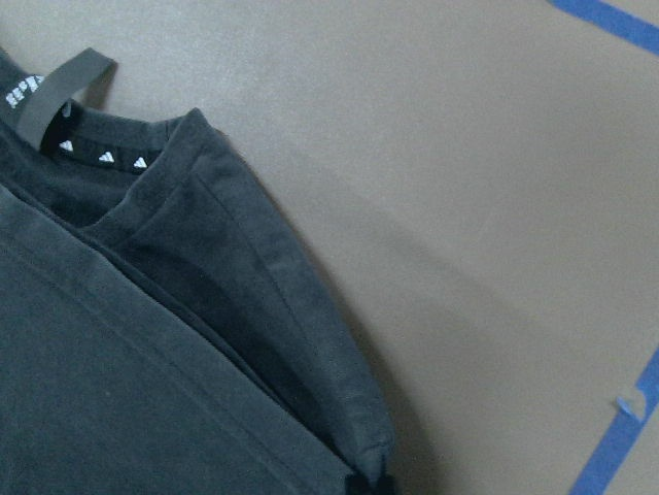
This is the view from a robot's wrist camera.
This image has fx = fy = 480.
Measured from the camera, the closer of the spot at pixel (126,140) and the spot at pixel (221,421) is the spot at pixel (221,421).
The camera is separated from the spot at pixel (525,477) by 0.18 meters.
Seen from the camera, the spot at pixel (621,464) lies at a depth of 0.18 meters.
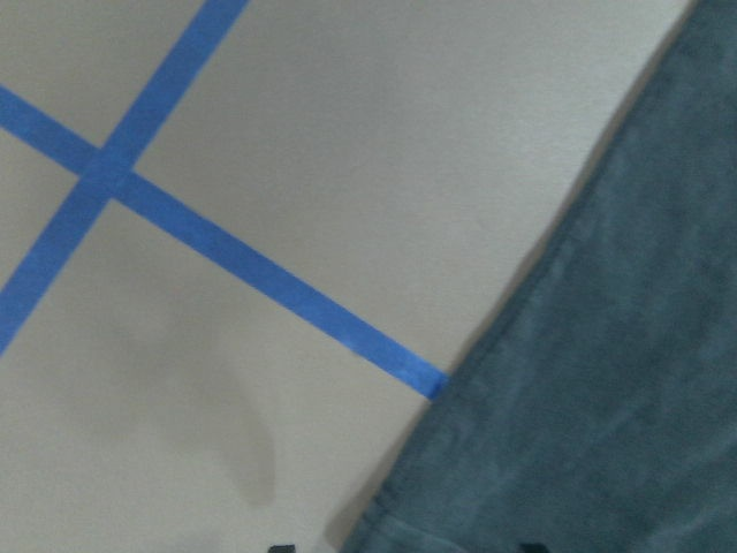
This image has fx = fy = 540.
The camera is separated from the spot at pixel (190,30) by 0.17 meters.
Seen from the camera, the spot at pixel (439,289) lies at a depth of 0.19 meters.
